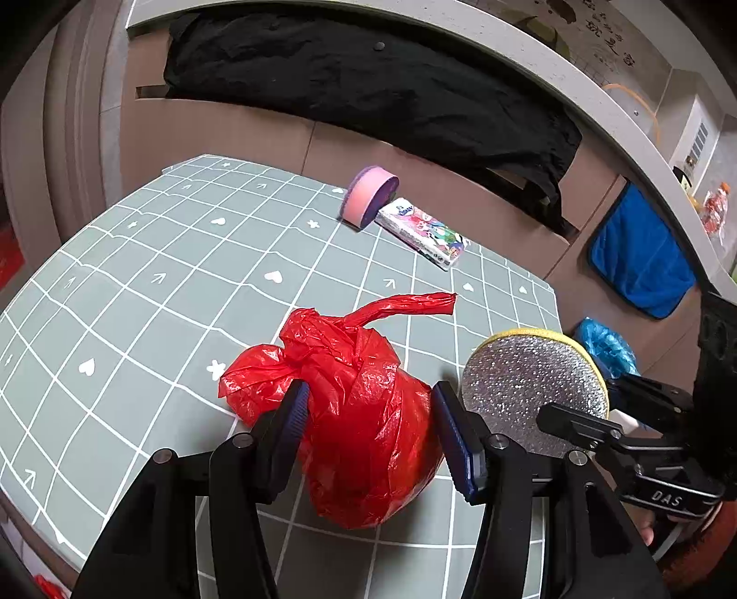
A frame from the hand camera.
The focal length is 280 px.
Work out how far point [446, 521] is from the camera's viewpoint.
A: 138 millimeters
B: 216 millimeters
A
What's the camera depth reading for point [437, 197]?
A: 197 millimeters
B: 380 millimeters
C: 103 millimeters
B
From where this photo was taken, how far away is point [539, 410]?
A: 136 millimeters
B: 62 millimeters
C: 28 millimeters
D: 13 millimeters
A
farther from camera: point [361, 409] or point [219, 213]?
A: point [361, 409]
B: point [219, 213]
B
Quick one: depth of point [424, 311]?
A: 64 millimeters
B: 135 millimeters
B
